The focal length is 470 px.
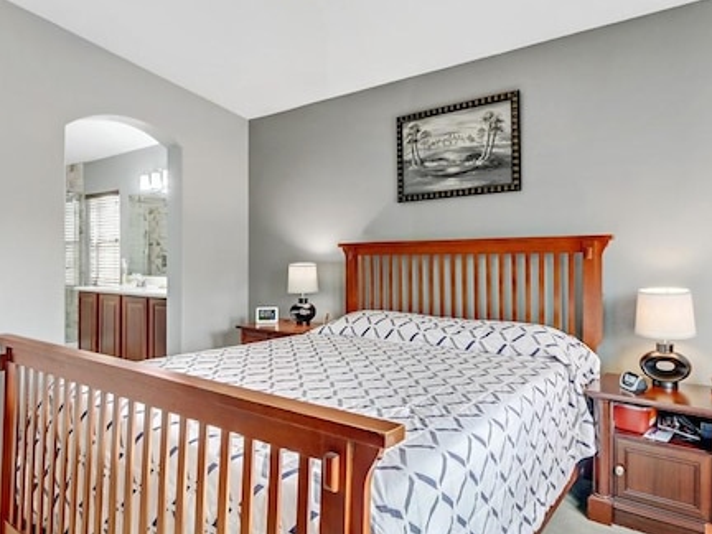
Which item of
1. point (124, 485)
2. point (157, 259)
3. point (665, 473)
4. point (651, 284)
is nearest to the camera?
point (124, 485)

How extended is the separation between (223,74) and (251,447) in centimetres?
324

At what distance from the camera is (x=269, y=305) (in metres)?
4.26

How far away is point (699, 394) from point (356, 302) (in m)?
2.10

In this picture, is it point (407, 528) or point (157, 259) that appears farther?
point (157, 259)

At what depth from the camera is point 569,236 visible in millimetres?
2688

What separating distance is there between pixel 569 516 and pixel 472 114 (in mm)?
2325

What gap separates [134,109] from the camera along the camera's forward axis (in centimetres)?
349

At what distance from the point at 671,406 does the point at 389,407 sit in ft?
4.31

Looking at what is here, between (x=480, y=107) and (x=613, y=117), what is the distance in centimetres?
78

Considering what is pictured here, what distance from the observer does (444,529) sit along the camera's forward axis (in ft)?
3.77

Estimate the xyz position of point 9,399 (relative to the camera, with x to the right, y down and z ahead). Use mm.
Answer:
(-1299, 495, 1785)

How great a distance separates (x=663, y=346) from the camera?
91.9 inches

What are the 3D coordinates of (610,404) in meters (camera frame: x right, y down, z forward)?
(1.18, 0.63, 2.21)

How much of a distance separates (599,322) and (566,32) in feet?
5.39

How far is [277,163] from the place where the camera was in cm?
416

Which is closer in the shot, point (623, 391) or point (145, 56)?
point (623, 391)

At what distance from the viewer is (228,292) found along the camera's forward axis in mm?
4241

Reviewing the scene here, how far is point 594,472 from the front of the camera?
2.26 m

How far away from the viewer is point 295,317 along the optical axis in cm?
373

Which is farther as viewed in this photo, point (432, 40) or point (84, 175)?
point (84, 175)

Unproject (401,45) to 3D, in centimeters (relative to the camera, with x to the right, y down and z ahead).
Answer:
(28, -138, 291)

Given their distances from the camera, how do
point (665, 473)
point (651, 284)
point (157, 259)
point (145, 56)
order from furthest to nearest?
point (157, 259)
point (145, 56)
point (651, 284)
point (665, 473)
